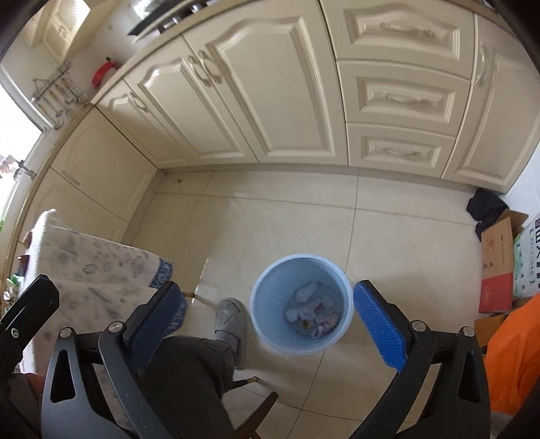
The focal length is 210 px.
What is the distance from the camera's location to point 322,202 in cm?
85.1

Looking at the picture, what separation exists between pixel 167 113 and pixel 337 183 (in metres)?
0.83

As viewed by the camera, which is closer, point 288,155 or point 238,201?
point 288,155

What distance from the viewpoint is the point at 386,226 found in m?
0.71

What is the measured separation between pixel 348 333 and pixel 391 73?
80.9 cm

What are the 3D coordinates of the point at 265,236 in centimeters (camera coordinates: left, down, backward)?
(-0.1, 6.0, -87.2)

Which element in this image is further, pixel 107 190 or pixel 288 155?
pixel 107 190

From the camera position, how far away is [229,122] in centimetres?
76.7

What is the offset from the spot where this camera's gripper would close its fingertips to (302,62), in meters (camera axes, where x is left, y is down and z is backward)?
(-0.101, -0.479, -0.320)

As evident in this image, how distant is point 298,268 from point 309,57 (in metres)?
0.60

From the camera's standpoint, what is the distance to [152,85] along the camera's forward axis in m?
0.62

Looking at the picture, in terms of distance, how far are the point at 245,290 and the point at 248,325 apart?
140 mm

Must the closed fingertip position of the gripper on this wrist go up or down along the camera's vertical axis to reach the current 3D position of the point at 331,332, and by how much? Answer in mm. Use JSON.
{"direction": "down", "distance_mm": 302}

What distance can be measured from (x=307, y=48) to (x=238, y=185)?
0.75m

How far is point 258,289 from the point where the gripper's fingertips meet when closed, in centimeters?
40.8

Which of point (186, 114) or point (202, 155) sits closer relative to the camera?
point (186, 114)

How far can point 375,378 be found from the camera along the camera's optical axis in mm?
484

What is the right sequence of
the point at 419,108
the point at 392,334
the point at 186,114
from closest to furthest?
1. the point at 392,334
2. the point at 419,108
3. the point at 186,114

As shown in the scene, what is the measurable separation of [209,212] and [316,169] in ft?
1.85

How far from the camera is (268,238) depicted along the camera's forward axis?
2.829 feet

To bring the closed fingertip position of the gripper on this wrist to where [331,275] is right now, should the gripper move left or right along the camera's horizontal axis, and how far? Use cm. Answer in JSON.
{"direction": "right", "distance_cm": 18.0}

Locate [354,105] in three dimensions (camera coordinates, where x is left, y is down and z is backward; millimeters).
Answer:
(-273, -357, -527)

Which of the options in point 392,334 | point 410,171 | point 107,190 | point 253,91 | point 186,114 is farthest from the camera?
point 107,190

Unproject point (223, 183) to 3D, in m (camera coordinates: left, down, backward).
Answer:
(0.225, -0.204, -1.092)

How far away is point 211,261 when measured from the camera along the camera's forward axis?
908mm

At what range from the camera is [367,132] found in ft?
1.97

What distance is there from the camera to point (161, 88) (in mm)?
637
